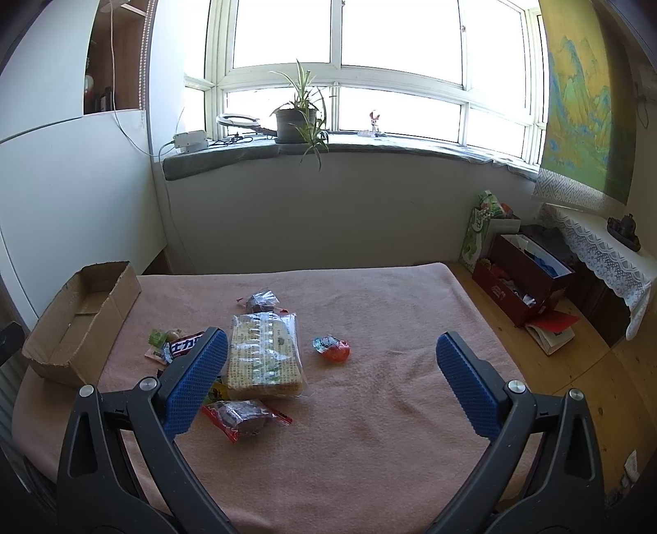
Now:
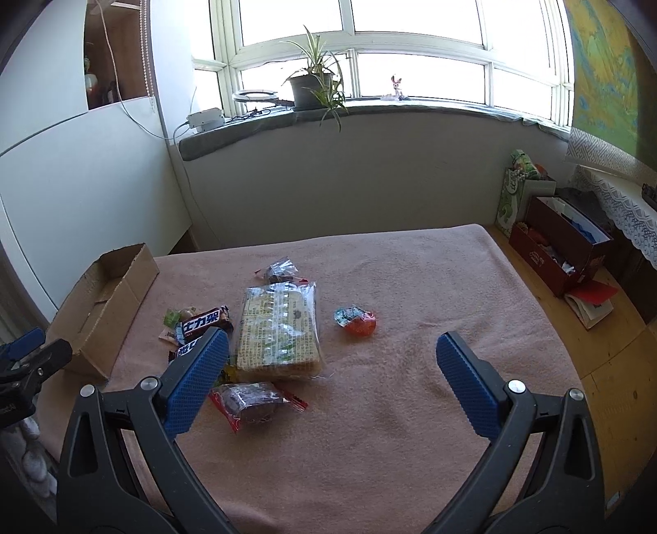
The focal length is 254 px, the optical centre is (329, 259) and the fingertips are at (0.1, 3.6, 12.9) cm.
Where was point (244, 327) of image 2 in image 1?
[234, 351]
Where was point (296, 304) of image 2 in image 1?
[280, 332]
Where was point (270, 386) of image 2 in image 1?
[259, 403]
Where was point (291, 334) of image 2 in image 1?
[276, 358]
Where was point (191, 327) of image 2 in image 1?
[179, 348]
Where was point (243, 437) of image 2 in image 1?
[235, 449]
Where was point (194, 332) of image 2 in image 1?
[182, 353]
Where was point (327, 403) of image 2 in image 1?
[309, 418]
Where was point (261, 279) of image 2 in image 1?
[244, 307]
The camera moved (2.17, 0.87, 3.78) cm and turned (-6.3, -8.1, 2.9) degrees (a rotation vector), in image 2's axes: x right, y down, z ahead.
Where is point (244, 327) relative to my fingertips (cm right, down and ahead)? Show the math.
Match in image 1: (234, 351)
Lens distortion: too large to triangulate
Depth ≈ 24.4 cm
Right of the camera ≈ -8.7 cm
Down from the camera ≈ 7.0 cm
Offset = (right, down, depth) - fingertips = (-8.7, 7.0, 24.4) - (0.1, 3.6, 12.9) = (-8.8, 3.4, 11.5) cm
If I closed now, would that point be between the fingertips? no
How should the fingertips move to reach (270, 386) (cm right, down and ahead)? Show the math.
Match in image 1: (259, 403)
Lens distortion: too large to triangulate
Depth ≈ 20.1 cm
Right of the camera ≈ -5.2 cm
Down from the camera ≈ 11.3 cm
Offset = (right, down, depth) - fingertips = (-5.2, 11.3, 20.1) - (0.1, 3.6, 12.9) = (-5.3, 7.7, 7.2) cm
If I closed now, would that point be between the fingertips? no
